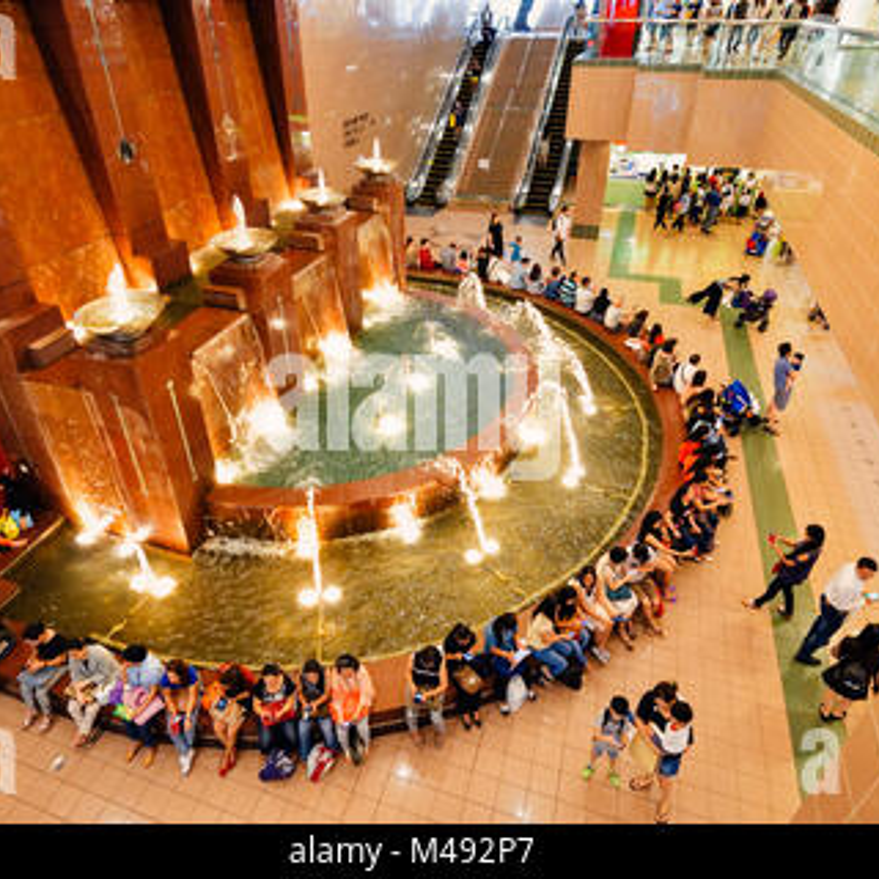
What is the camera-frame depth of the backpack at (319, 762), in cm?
499.8
